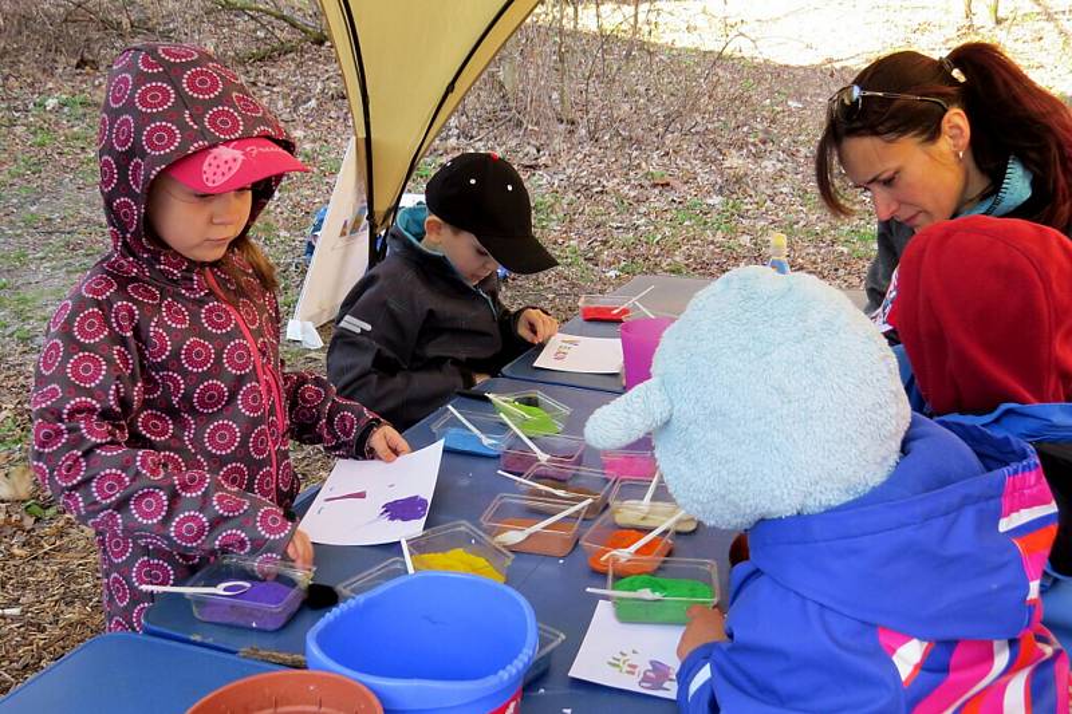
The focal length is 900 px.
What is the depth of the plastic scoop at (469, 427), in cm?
180.5
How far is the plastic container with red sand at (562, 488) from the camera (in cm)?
157.9
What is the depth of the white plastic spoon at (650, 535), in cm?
132.1
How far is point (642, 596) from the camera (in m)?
1.211
